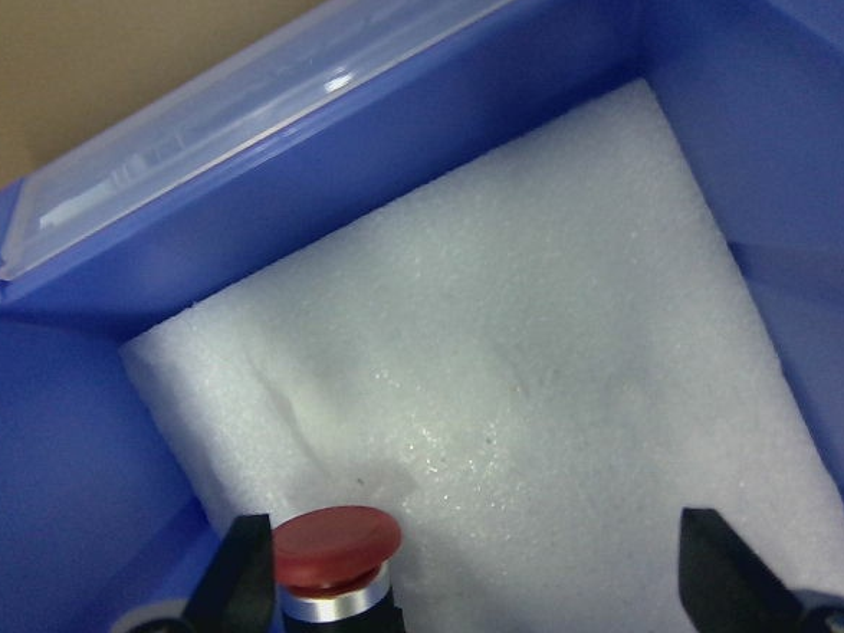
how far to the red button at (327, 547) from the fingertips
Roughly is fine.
The red button at (327, 547) lies roughly 0.04 m from the fingertips.
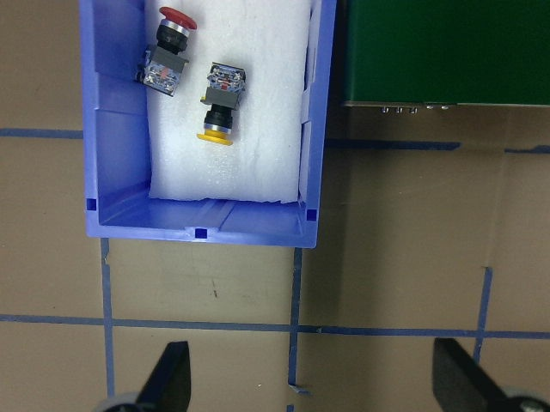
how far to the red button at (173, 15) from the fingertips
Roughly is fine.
The red button at (173, 15) lies roughly 0.34 m from the fingertips.
